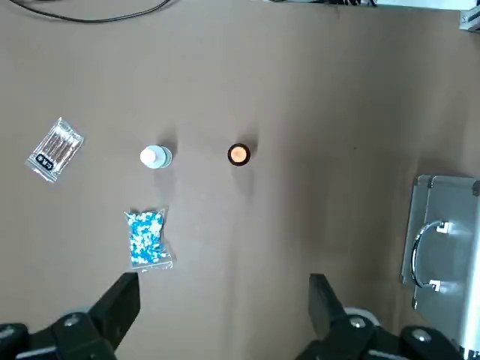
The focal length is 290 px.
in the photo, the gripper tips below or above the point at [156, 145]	below
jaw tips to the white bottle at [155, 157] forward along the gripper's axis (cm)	40
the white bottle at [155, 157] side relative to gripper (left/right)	left
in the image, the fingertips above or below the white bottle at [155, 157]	below
